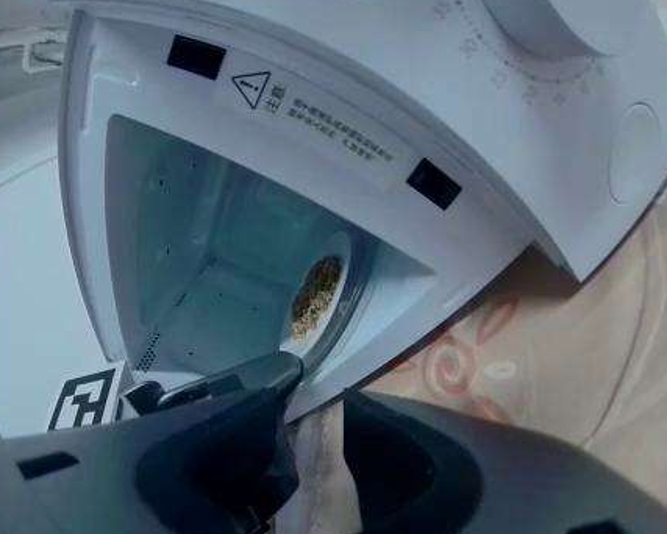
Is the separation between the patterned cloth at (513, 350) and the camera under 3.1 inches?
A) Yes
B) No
B

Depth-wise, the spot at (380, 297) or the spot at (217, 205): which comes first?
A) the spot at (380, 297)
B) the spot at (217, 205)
A

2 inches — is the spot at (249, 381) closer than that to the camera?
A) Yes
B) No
B

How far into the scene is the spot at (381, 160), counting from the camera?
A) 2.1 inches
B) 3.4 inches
B

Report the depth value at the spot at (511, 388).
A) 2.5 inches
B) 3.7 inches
B

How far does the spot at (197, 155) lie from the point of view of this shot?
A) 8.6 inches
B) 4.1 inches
A

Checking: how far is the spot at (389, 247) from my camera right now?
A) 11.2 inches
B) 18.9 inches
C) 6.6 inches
C

